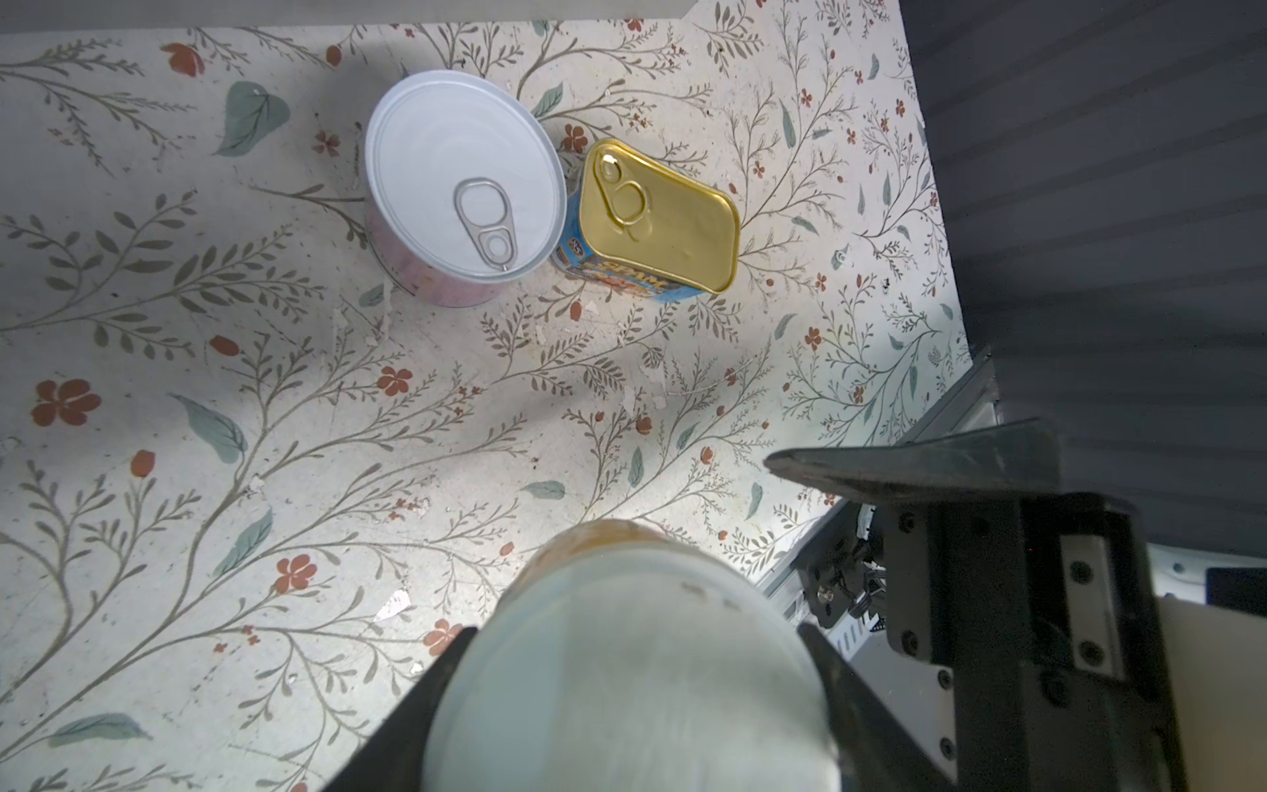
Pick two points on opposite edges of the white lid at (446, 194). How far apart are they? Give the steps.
True span ≈ 7.3 cm
Opposite edges: (401, 240), (529, 112)
Span in pixels = √((529 − 401)² + (240 − 112)²) = 181 px
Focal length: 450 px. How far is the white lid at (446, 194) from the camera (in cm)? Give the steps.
Distance = focal length × true span / span in pixels = 450 × 7.3 / 181 = 18.1 cm
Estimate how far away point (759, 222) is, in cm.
33.9
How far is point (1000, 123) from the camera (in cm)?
46.7
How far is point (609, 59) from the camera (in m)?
0.272
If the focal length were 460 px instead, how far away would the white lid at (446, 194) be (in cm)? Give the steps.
Distance = focal length × true span / span in pixels = 460 × 7.3 / 181 = 18.6 cm
